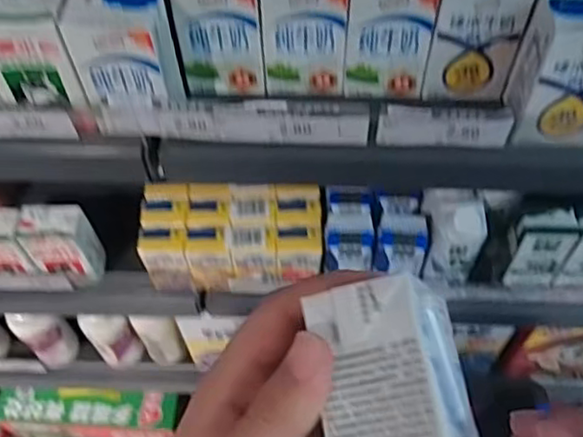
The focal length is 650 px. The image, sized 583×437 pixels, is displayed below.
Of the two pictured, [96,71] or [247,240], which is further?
[247,240]

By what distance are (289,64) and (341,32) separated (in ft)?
0.167

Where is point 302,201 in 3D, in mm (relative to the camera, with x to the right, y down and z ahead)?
(13, -19, 721)

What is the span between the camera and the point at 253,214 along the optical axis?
0.709 metres

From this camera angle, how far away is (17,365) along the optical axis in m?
0.986

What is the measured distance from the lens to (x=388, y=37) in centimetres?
50.1

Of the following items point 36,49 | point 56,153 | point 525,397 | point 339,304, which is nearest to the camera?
point 339,304

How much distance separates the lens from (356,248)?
2.201 ft

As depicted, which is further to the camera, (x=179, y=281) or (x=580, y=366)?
(x=580, y=366)

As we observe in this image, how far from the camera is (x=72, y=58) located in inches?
18.60

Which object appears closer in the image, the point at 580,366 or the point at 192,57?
the point at 192,57

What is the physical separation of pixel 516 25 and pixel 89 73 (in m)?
0.313

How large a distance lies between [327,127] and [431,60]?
98 millimetres

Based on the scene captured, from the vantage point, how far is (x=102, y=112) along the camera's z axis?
19.89 inches

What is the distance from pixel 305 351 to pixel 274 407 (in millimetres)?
21

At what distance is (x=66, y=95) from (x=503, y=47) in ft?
1.095

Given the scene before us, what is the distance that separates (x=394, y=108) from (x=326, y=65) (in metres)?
0.073

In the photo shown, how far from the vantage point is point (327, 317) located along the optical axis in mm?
228

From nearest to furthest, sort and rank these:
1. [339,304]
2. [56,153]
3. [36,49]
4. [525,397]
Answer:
[339,304] < [36,49] < [56,153] < [525,397]

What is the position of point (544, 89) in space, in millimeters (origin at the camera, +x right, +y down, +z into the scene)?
(182, -93, 473)

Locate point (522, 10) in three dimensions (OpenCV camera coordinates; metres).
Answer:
(0.166, -0.148, 0.475)

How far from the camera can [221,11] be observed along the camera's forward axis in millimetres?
491

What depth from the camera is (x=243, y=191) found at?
72.9 cm
